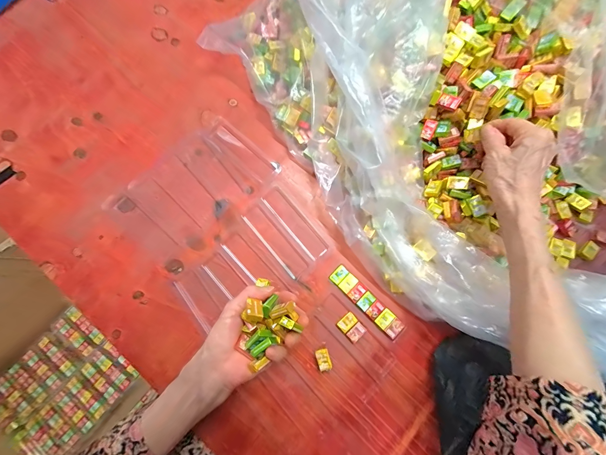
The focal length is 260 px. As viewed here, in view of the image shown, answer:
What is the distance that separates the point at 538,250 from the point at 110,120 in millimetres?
586

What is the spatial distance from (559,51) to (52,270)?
76.0 centimetres

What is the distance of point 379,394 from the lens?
0.342 metres

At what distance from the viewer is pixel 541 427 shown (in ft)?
0.627

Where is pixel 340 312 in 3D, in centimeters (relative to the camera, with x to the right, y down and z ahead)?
(5.2, 11.8, 35.9)

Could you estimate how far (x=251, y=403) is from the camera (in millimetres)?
341

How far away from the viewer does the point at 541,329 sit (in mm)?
211

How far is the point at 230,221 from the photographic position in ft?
1.258

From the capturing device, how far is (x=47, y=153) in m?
0.406

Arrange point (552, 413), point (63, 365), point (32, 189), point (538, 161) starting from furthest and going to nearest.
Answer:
point (63, 365)
point (32, 189)
point (538, 161)
point (552, 413)

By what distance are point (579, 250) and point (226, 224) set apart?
1.692ft

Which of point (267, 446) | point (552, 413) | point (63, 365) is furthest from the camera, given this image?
point (63, 365)

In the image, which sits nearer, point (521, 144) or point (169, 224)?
point (521, 144)

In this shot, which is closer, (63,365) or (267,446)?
(267,446)

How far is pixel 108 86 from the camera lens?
0.435 metres

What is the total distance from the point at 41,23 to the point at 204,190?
432 millimetres

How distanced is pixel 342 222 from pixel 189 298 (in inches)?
9.45

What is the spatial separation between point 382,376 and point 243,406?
7.36 inches

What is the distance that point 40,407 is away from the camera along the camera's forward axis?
62.2 cm

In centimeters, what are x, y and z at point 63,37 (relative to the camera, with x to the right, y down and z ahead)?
(-41.6, -33.0, 45.2)

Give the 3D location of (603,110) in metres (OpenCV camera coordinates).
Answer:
(0.376, -0.147, 0.326)

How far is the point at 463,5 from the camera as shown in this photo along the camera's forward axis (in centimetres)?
35.2

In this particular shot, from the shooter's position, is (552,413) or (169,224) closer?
(552,413)
